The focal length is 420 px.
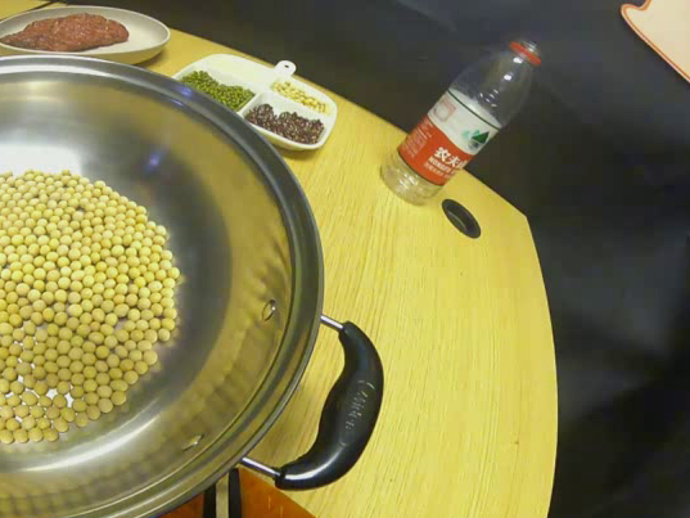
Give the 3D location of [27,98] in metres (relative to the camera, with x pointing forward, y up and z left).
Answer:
(0.167, 0.113, 0.165)

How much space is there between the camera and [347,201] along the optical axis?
14.13 inches

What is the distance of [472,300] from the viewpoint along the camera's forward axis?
1.185 ft

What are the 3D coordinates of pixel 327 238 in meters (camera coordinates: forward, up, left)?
(0.311, 0.017, 0.013)

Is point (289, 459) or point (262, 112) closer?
point (289, 459)

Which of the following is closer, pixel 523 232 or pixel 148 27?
pixel 148 27

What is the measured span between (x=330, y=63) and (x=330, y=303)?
386 mm

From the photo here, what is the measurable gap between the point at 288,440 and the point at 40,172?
0.215 m

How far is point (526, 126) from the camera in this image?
49.1 centimetres

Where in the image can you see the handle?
(338, 417)

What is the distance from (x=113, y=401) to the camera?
138 mm

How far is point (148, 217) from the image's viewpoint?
0.653ft

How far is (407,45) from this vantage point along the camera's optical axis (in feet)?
1.480

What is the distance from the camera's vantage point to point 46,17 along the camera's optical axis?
12.96 inches

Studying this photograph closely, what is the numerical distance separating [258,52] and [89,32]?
0.221m

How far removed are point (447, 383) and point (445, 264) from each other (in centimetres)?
13.3

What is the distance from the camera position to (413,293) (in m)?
0.321
